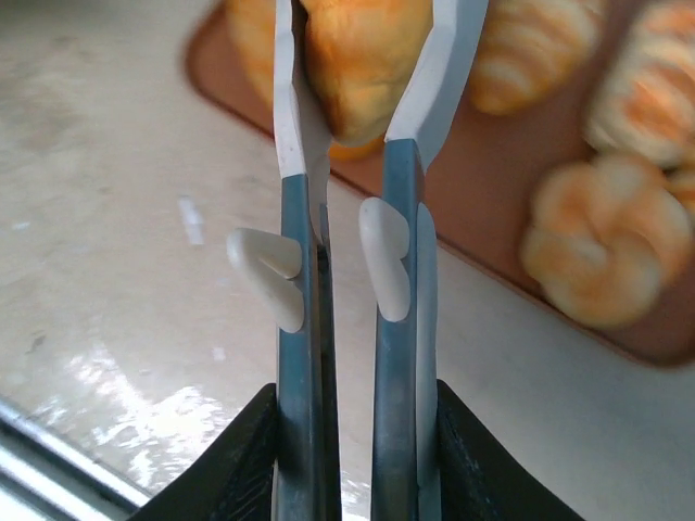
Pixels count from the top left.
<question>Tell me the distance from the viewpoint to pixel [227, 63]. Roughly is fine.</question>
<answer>Approximately 29 centimetres.</answer>
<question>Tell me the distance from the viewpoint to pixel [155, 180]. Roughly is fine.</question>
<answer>Approximately 28 centimetres.</answer>
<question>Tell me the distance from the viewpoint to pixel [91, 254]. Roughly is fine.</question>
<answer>Approximately 27 centimetres.</answer>
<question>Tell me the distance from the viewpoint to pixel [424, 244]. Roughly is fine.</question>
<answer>Approximately 8 centimetres.</answer>
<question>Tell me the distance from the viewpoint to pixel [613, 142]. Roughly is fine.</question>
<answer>Approximately 25 centimetres.</answer>
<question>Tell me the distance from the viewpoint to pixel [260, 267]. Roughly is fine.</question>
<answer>Approximately 8 centimetres.</answer>
